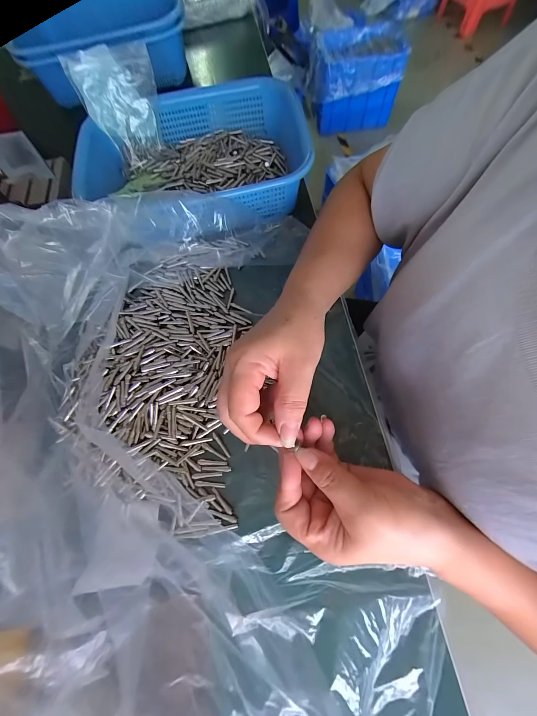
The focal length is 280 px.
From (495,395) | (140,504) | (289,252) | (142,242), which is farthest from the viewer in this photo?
(289,252)

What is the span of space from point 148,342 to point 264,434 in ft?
0.616

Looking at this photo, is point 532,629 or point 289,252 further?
point 289,252

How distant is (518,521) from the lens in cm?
17.6

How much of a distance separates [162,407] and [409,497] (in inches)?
9.07

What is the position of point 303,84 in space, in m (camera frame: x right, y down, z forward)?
(0.185, -1.446, 1.454)

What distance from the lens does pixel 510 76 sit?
16.6 cm

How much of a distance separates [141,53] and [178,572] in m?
0.590

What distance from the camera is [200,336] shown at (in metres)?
0.318

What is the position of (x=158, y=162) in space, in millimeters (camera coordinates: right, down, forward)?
(-166, -295, 415)

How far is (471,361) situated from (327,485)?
0.131 m

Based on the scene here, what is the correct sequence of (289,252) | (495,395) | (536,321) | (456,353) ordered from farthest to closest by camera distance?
1. (289,252)
2. (456,353)
3. (495,395)
4. (536,321)

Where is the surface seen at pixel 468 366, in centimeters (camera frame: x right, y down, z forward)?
(13.7, 0.6, 18.8)

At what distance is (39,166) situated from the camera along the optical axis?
0.344 metres

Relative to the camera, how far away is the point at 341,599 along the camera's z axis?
19.4 centimetres

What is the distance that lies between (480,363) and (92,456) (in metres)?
0.341

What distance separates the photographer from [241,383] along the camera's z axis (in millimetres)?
196

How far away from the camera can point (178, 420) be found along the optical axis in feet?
0.918

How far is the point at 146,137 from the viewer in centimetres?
39.9

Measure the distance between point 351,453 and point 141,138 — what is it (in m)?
0.506

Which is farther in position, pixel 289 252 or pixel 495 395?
pixel 289 252

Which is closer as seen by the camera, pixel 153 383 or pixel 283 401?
pixel 283 401

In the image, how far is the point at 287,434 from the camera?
0.676 ft
